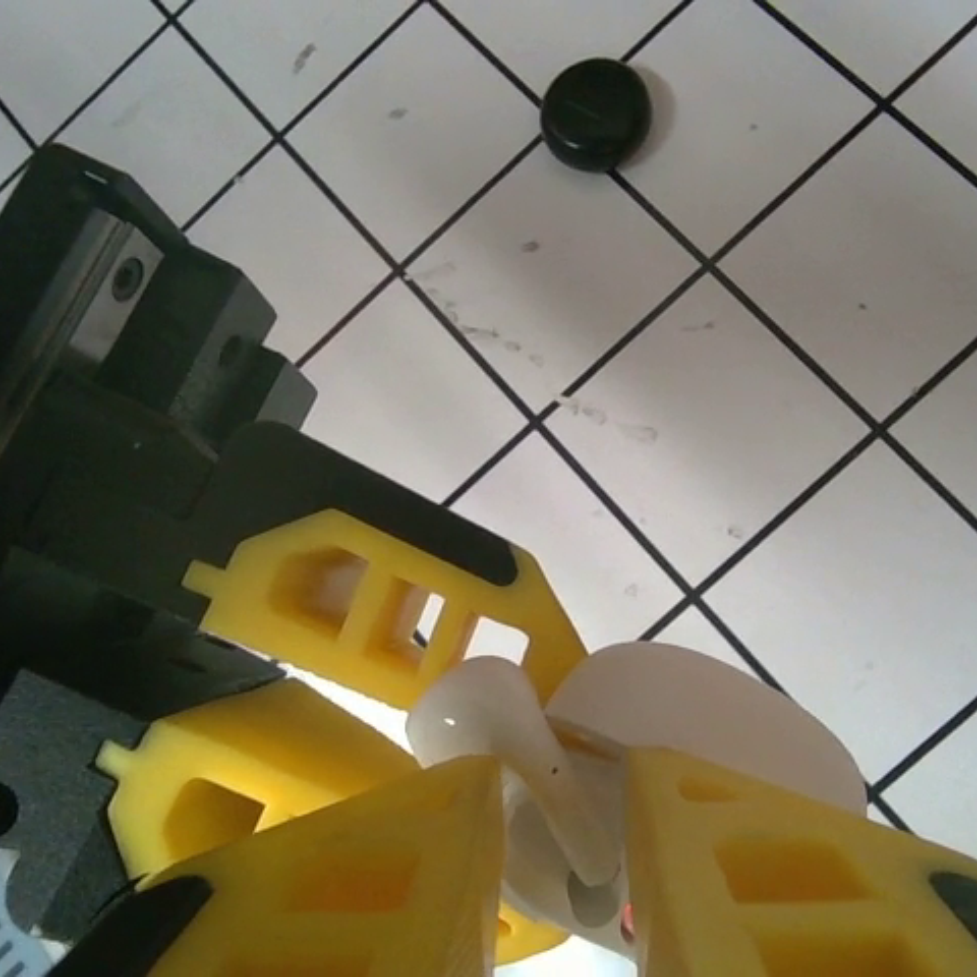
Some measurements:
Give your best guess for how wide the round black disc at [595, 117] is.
roughly 4.7 centimeters
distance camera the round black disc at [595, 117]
roughly 34.5 centimeters
